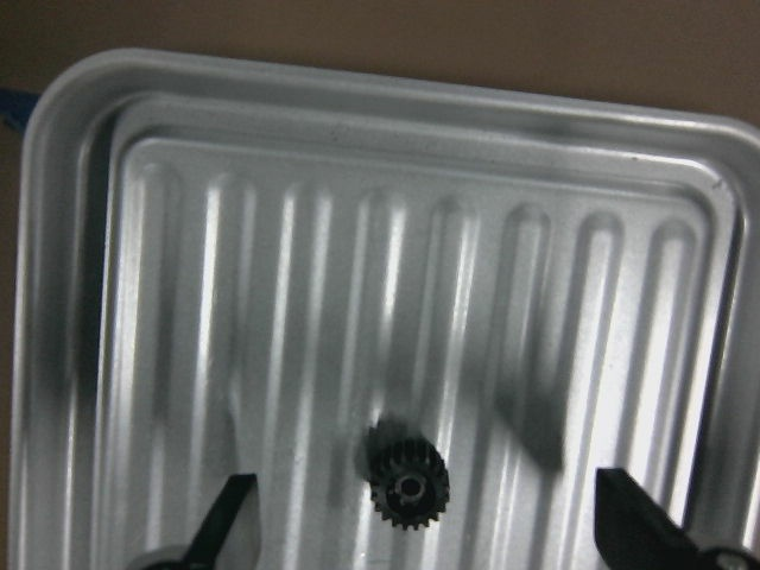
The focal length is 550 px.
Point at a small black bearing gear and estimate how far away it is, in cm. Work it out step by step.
Position in the image: (407, 472)
Opposite edges: (403, 440), (416, 528)
Size in pixels = √((416 − 403)² + (528 − 440)²) = 89 px
Physical size ≈ 2.3 cm
Depth = focal length × physical size ÷ size in pixels = 550 × 2.3 ÷ 89 = 14.2 cm
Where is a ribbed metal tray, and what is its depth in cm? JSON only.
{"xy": [278, 258], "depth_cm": 15.1}
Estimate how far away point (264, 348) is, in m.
0.153
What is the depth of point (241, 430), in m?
0.156
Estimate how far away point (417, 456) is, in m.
0.149
